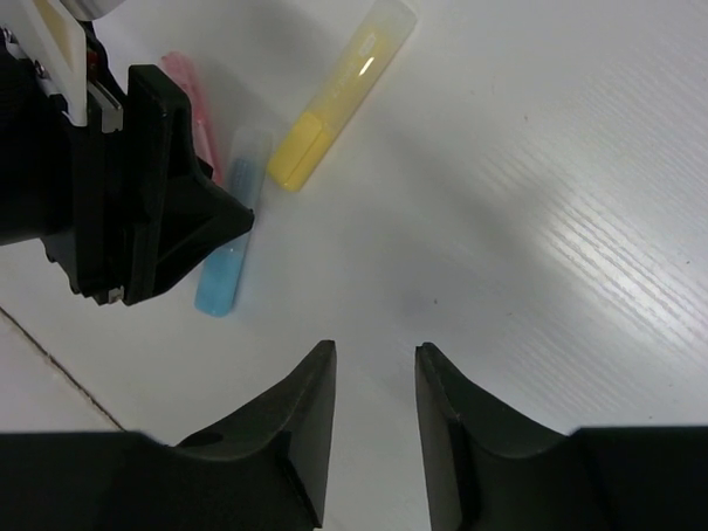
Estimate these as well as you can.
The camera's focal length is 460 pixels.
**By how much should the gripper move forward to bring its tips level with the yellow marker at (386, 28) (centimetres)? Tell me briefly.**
Around 18.2 cm forward.

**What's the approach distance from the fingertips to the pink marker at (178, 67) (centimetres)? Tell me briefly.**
About 20.1 cm, forward only.

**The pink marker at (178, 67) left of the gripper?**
yes

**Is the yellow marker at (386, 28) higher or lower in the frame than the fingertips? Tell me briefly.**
The yellow marker at (386, 28) is higher in the frame.

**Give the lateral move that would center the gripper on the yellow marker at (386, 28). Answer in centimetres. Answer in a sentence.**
I'd say 0.7 cm right.

